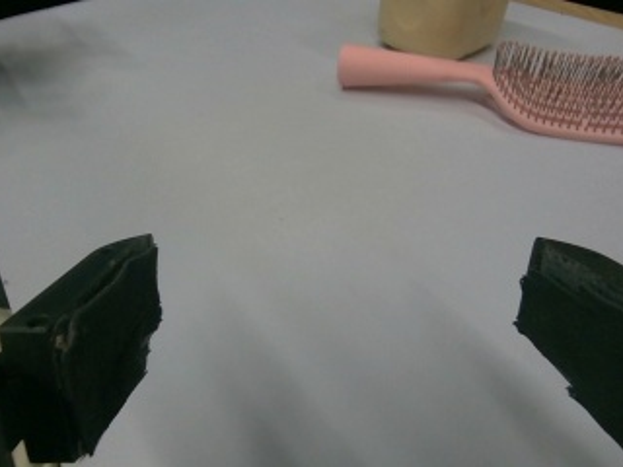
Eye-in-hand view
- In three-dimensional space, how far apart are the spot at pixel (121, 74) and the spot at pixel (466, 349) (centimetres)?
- 34.0 cm
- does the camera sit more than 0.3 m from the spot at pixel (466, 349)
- nope
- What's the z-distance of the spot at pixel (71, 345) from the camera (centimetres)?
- 5.9 cm
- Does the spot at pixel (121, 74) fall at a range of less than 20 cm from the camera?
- nope
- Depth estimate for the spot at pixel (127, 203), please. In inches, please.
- 9.4 in
